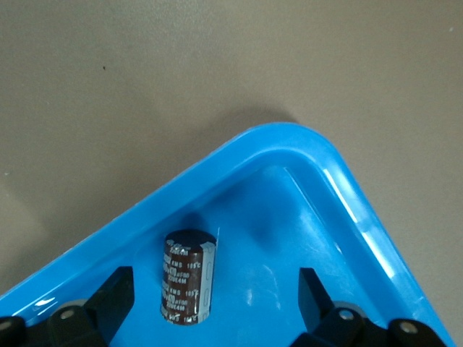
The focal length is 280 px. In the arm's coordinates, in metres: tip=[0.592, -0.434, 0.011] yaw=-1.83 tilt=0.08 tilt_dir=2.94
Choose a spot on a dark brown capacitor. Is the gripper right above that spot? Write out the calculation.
Dark brown capacitor: at (189, 276)
Spot straight below the gripper: (216, 282)
Error right in the image ≈ -0.014 m
Error up in the image ≈ 0.013 m
Image right, in the arm's axes = (cos(yaw), sin(yaw)) = (cos(-1.83), sin(-1.83)) = (-0.256, -0.967)
Image up, in the arm's axes = (-sin(yaw), cos(yaw)) = (0.967, -0.256)
Move = error right * image right + error up * image up = -0.014 * (-0.256, -0.967) + 0.013 * (0.967, -0.256) = (0.016, 0.010) m
Goal = tip + move = (0.592, -0.434) + (0.016, 0.010) = (0.608, -0.424) m
Distance to move = sqrt(0.016^2 + 0.010^2) = 0.019 m
Lined up (within 0.02 m)? 0.019 < 0.02, so yes
